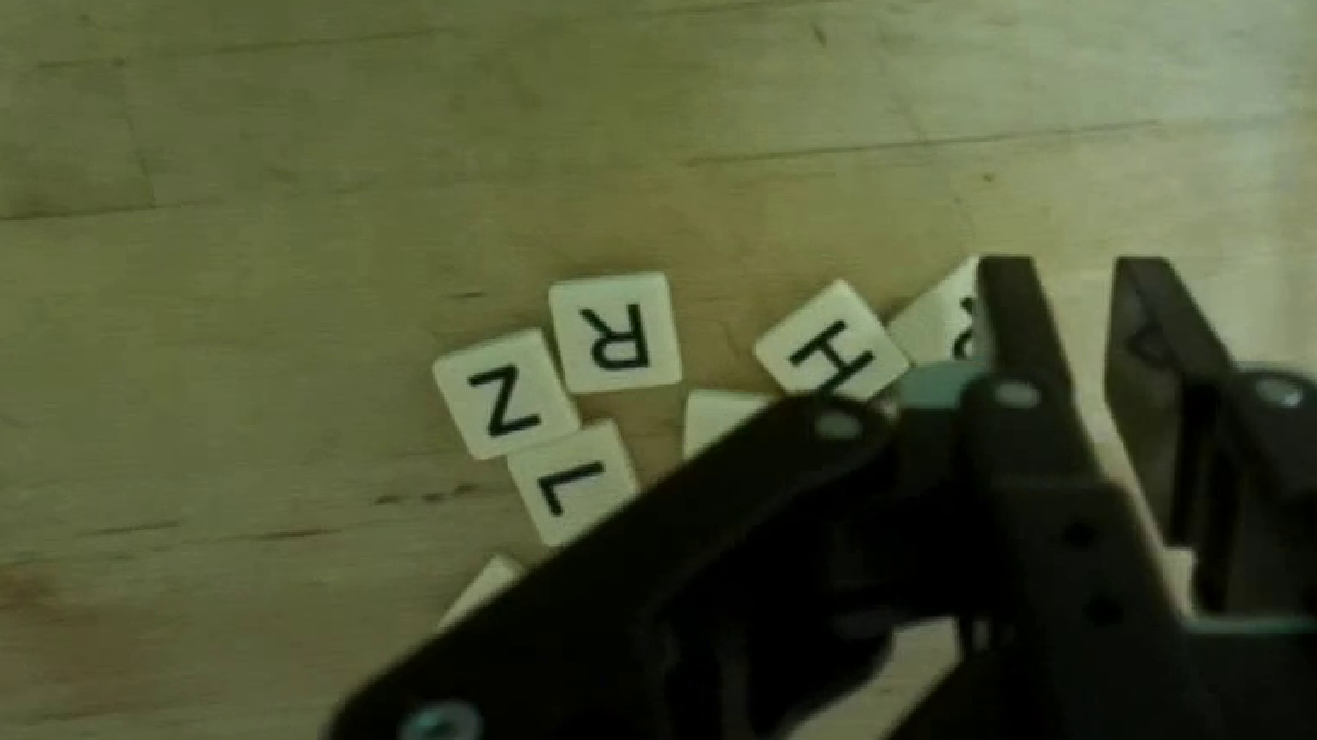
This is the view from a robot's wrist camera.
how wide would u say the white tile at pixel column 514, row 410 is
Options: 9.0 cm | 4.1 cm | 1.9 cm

1.9 cm

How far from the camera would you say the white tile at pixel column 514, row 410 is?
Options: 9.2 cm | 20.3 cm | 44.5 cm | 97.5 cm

20.3 cm

